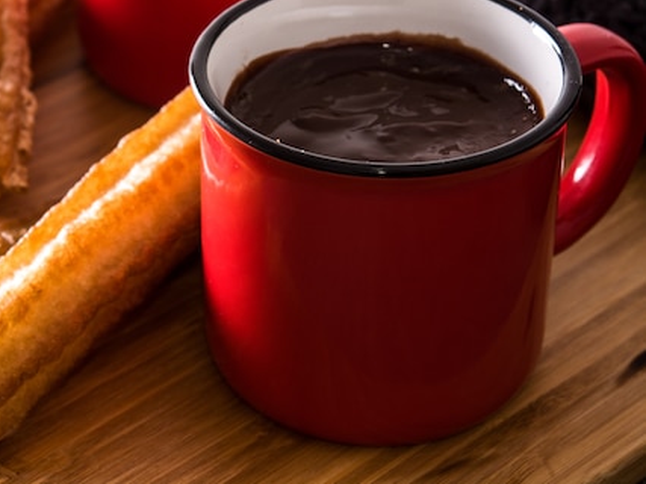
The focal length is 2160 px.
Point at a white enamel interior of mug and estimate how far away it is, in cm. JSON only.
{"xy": [388, 15], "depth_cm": 49.7}
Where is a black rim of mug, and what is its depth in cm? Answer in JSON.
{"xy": [383, 168], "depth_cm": 43.3}
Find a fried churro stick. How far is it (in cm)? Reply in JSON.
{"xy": [56, 289], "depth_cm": 48.1}
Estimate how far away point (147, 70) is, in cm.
58.6
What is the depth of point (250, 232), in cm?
46.0
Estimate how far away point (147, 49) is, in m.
0.582
